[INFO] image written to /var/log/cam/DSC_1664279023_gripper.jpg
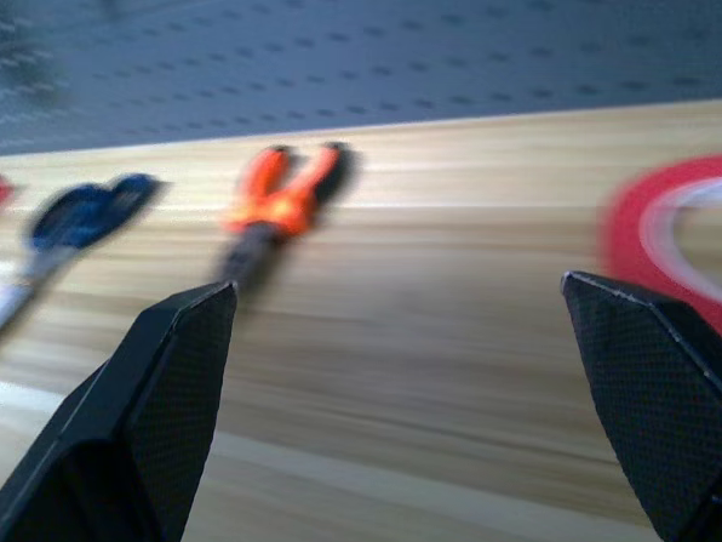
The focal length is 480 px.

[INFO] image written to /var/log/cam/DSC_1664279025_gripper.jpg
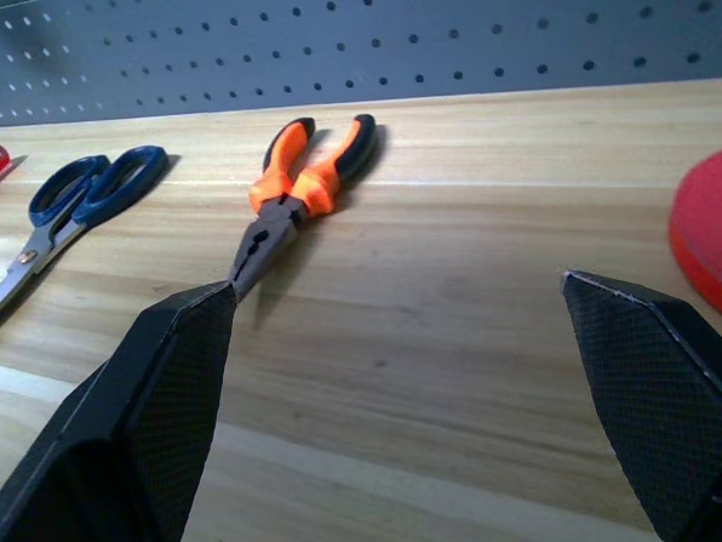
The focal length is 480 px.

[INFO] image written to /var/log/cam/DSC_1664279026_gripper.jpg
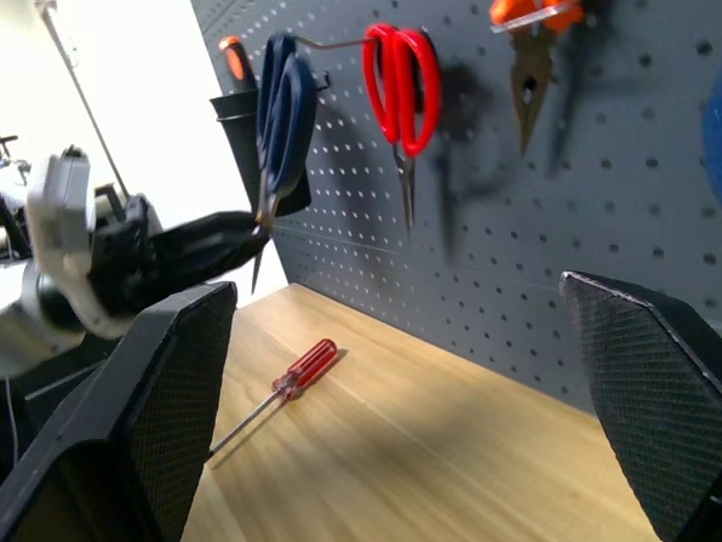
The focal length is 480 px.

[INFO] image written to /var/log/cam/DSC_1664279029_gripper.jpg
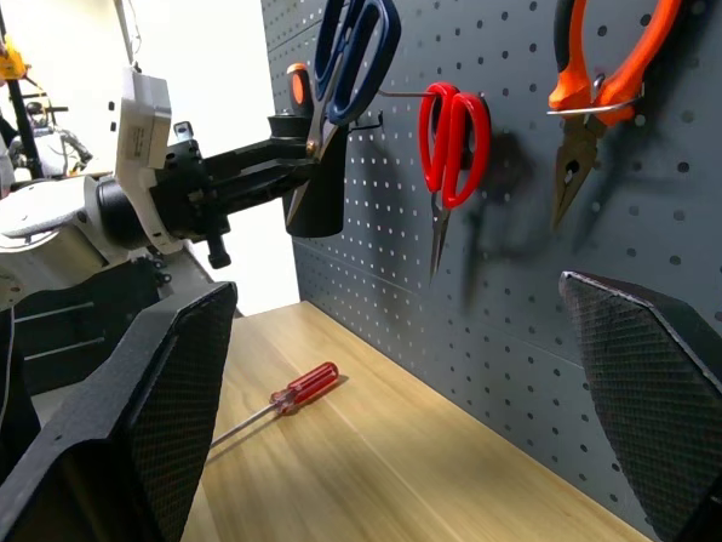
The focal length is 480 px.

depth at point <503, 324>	39.5 cm
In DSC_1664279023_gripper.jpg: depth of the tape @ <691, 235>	19.5 cm
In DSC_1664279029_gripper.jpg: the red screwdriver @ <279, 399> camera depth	49.8 cm
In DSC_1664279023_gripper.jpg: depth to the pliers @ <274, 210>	26.9 cm
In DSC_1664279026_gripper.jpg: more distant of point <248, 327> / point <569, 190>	Point <248, 327>
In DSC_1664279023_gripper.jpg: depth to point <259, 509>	15.2 cm
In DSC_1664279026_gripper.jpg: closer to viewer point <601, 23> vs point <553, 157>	Point <601, 23>
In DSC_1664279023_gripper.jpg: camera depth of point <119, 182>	35.3 cm
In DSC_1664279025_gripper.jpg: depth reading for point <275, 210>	22.9 cm
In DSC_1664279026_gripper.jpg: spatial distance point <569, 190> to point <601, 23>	9.3 cm
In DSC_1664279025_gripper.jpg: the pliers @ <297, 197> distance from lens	23.4 cm
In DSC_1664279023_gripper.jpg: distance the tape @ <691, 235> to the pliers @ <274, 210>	20.0 cm
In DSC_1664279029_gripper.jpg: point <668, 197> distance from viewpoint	24.9 cm
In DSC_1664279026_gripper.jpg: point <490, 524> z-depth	29.5 cm
